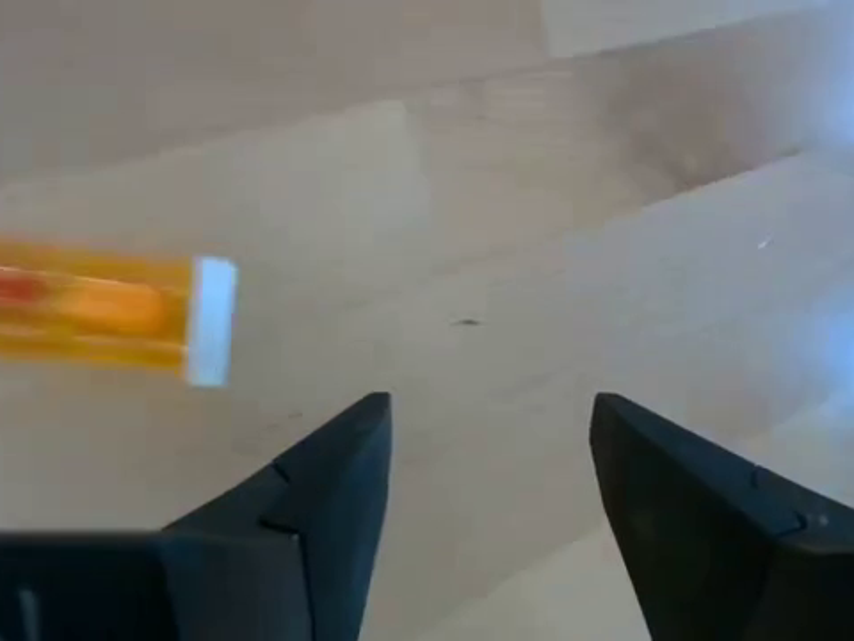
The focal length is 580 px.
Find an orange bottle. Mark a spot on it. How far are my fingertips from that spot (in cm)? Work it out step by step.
Where the fingertips would meet: at (489, 425), depth ~ 11.0 cm
Orange bottle: at (41, 312), depth ~ 10.9 cm
Ahead = object depth - fingertip depth = 10.9 - 11.0 = -0.1 cm
Right of the fingertips ~ -8.6 cm
Down from the fingertips ~ -2.1 cm
Distance = sqrt(ahead**2 + right**2 + down**2) = sqrt((-0.1)**2 + (-8.6)**2 + (-2.1)**2) = 8.9 cm
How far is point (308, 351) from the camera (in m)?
0.140
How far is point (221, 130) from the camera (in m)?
0.126
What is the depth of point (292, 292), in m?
0.137
